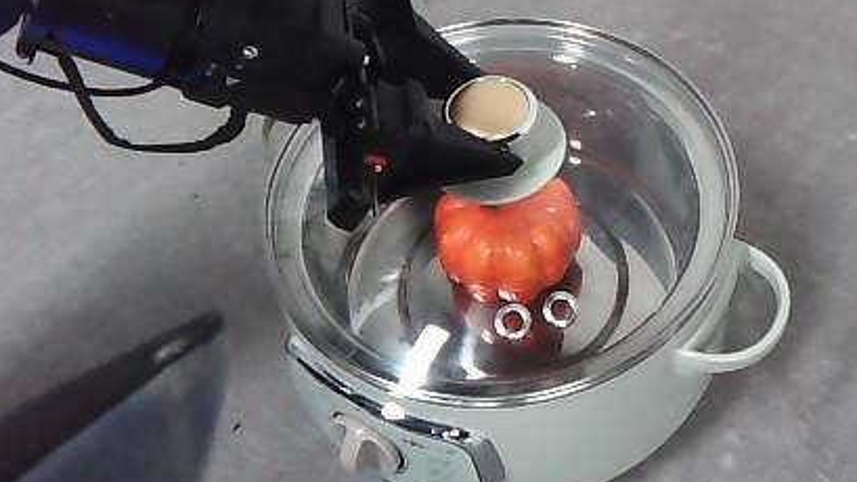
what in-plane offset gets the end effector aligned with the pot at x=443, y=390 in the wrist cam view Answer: 5.2 cm to the left; 17.3 cm down
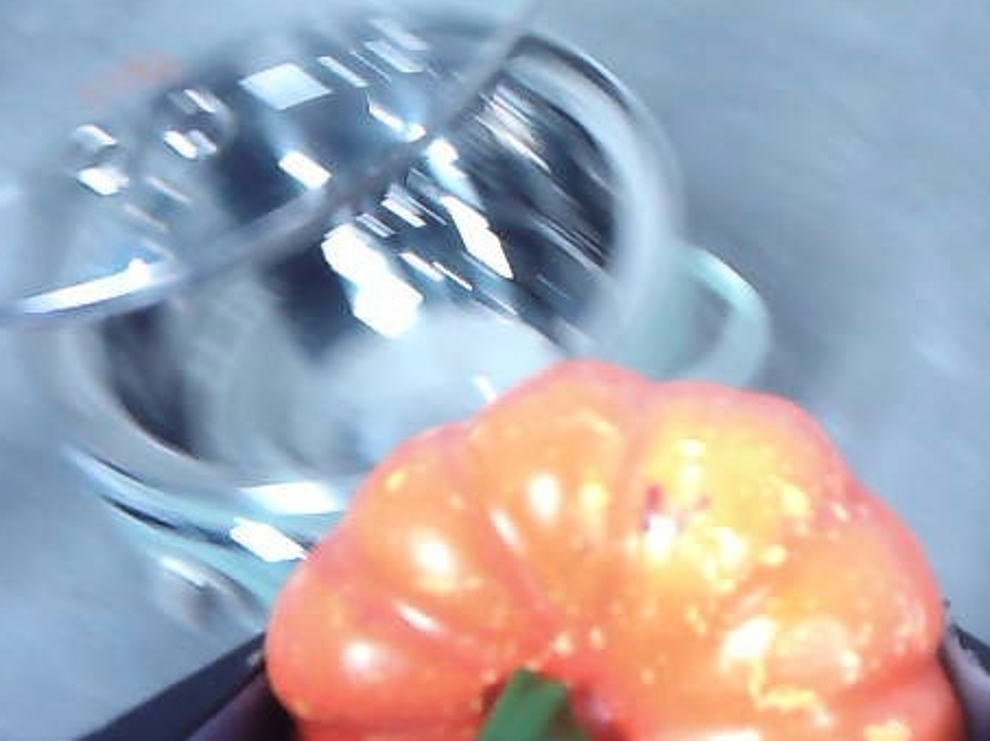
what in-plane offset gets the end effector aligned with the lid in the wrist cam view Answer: 19.4 cm to the left; 5.8 cm up
